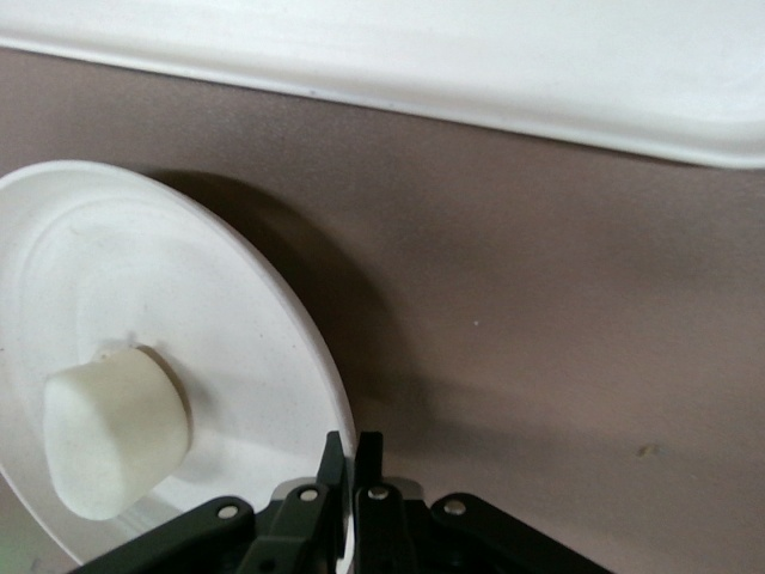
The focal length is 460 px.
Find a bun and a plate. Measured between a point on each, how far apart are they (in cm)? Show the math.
Bun: pixel (114, 429), depth: about 16.4 cm
Plate: pixel (227, 323), depth: about 16.7 cm
Difference in the image plane: about 5.5 cm
Depth difference = 16.7 - 16.4 = 0.3 cm
Total distance = sqrt(difference in the image plane^2 + depth difference^2) = sqrt(5.5^2 + 0.3^2) = 5.5 cm
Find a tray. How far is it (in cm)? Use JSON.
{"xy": [478, 60], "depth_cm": 12.1}
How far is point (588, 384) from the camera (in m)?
0.141
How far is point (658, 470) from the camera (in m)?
0.142
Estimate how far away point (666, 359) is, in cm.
13.1
